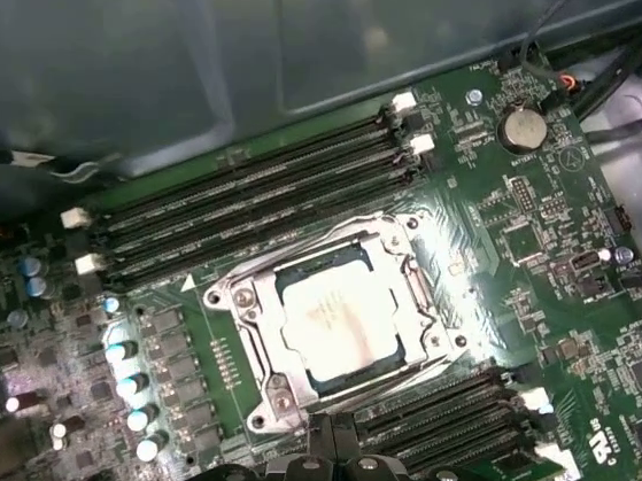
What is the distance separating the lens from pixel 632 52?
23.8 centimetres

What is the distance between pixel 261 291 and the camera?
193 mm

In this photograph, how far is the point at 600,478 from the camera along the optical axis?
0.646 ft

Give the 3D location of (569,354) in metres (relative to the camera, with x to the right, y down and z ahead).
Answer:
(0.109, 0.050, 0.203)

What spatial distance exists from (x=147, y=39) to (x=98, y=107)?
0.116 feet

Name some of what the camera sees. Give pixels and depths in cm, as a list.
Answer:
- cpu [339, 323]: 19.1 cm
- metal-framed socket [239, 301]: 19.1 cm
- green motherboard [535, 249]: 21.2 cm

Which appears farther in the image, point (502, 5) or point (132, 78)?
point (502, 5)

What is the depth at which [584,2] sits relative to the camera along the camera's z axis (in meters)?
0.21

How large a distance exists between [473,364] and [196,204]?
0.460 feet

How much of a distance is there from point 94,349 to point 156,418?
40mm

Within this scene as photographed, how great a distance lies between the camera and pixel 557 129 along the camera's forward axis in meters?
0.22

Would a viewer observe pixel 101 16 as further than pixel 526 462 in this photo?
No

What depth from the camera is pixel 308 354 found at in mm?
189

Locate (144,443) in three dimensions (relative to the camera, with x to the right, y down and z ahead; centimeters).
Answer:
(-7.1, 8.1, 17.7)

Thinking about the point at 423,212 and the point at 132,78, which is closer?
the point at 132,78

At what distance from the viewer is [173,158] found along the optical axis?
204 mm

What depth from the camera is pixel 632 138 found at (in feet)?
0.79

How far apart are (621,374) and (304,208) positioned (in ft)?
0.53
